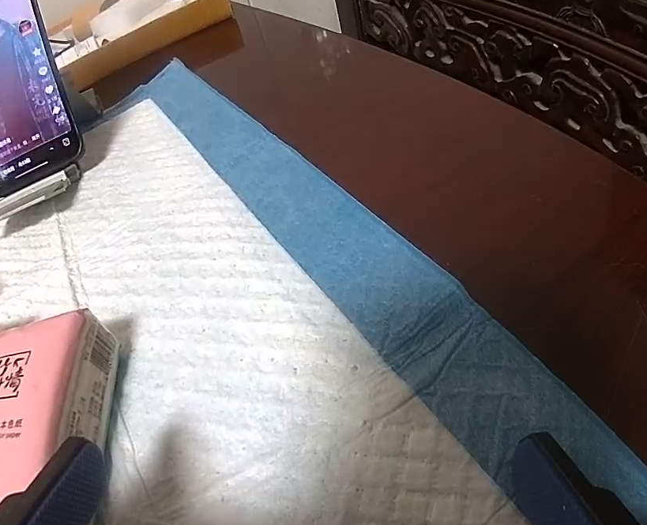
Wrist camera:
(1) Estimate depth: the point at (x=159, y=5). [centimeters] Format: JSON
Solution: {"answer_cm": 44.8}
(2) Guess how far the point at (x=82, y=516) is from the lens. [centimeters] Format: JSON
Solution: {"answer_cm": 9.1}
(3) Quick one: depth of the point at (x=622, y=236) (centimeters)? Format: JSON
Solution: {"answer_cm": 15.4}
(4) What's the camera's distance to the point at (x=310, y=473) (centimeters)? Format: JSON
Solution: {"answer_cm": 12.1}
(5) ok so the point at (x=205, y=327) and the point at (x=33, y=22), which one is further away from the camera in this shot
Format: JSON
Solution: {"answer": "point at (x=33, y=22)"}
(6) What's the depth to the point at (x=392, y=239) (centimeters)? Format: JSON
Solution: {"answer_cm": 17.4}
